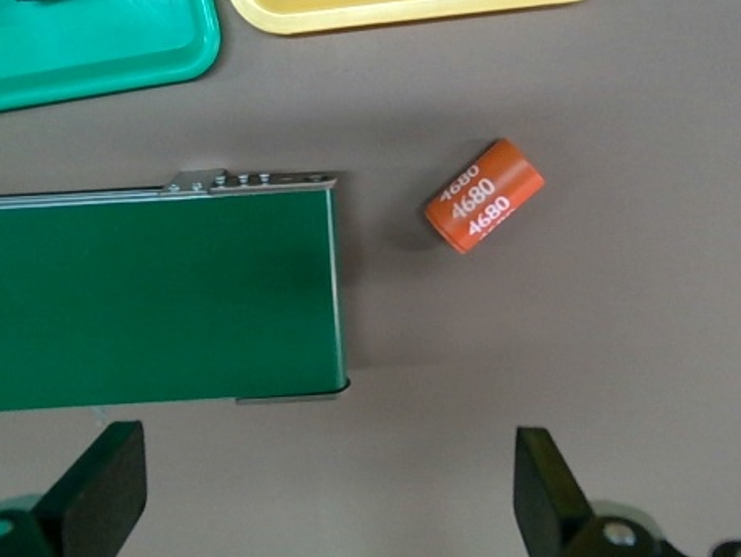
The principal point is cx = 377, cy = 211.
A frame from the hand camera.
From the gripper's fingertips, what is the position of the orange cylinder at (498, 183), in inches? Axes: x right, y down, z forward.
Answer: (3.8, -3.1, 11.1)
